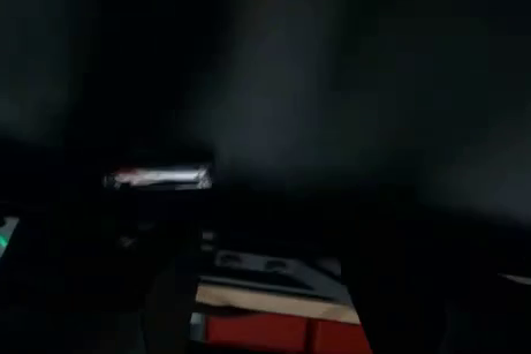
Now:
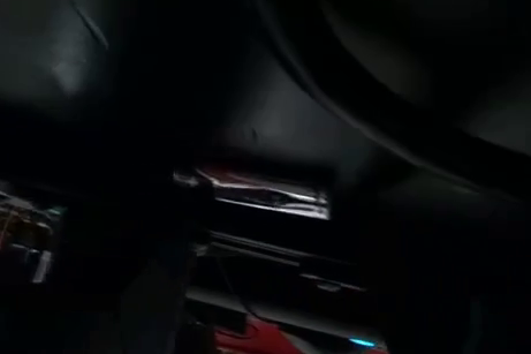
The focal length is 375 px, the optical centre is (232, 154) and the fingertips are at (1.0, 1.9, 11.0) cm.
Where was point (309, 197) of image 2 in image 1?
[193, 177]
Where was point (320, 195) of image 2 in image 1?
[201, 171]
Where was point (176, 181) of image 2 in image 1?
[105, 187]
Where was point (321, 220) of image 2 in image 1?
[204, 191]
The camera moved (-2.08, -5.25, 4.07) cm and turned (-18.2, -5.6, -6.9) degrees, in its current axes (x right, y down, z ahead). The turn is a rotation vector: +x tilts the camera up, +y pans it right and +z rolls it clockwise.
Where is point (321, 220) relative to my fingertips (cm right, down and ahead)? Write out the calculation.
In image 1: (204, 191)
Lens distortion: small
With the camera's turn undone = (204, 191) rotated by (18.2, 5.6, 6.9) degrees = (244, 69)
Parallax in y = 69 - 220 = -151 px
Pixels from centre = 69 - 154 = -85 px
Depth = (focal length * move down - pixels from centre * move ahead) / parallax = (375 * (-5.25) - (-85) * 4.07) / (-151) = (-1968.75 - (-345.95)) / (-151) = -1622.8 / (-151) = 10.7 cm
Right of the camera = (x - centre x) * depth / focal length = (321 - 232) * 10.7 / 375 = 2.5 cm
Down from the camera = (y - centre y) * depth / focal length = (220 - 154) * 10.7 / 375 = 1.9 cm
Offset = (right, down, depth) - fingertips = (2.5, 1.9, 10.7) - (1.0, 1.9, 11.0) = (1.5, 0.0, -0.3) cm
Between the fingers? yes
